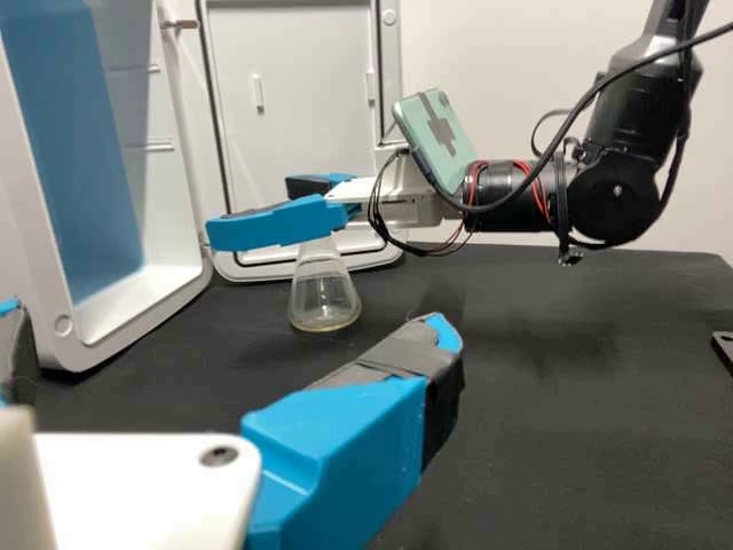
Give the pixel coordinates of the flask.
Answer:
(323, 291)

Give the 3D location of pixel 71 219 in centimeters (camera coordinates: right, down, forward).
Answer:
(-29.4, -5.7, 52.2)

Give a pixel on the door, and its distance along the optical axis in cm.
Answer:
[299, 103], 54.3 cm

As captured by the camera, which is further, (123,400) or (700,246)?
(700,246)

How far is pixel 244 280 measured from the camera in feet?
1.966

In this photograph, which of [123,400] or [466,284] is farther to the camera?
[466,284]

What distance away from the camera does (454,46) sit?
26.34 inches

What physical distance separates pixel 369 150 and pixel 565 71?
11.60 inches

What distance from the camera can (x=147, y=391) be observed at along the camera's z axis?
16.60 inches

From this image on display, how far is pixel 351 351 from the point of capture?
1.551ft

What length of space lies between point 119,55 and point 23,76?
3.63 inches

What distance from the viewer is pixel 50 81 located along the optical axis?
482 millimetres

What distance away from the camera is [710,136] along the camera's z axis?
657 mm

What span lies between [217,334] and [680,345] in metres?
0.434

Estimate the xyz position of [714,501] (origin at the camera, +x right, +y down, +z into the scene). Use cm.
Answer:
(20.3, 13.0, 30.1)

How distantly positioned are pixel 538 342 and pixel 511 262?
7.88 inches

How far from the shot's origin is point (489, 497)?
0.299 metres

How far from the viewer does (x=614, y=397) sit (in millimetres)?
394
